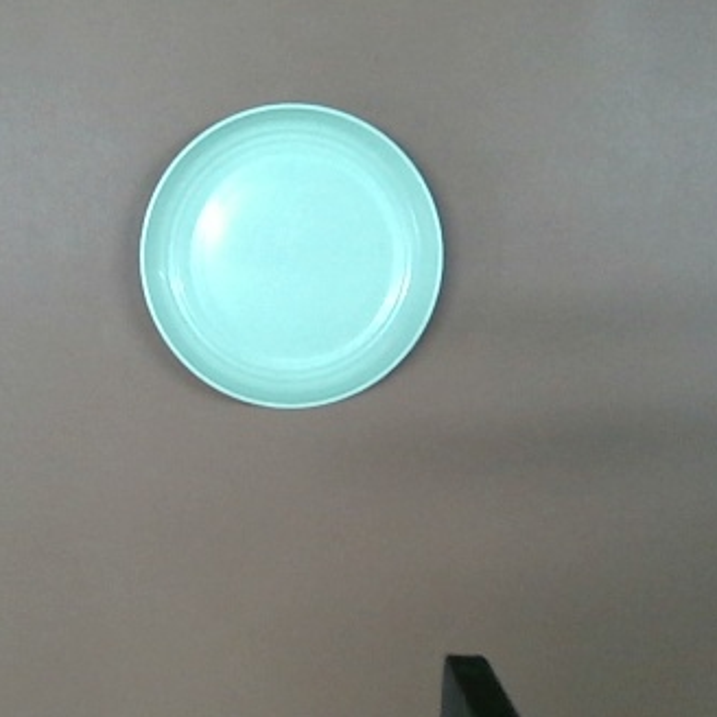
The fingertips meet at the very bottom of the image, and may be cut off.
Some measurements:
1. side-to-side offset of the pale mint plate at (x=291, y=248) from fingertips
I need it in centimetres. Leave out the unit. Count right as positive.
4.0
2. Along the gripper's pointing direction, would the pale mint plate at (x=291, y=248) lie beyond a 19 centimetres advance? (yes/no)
Yes.
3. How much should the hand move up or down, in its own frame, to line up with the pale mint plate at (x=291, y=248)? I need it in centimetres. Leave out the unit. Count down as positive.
-11.3
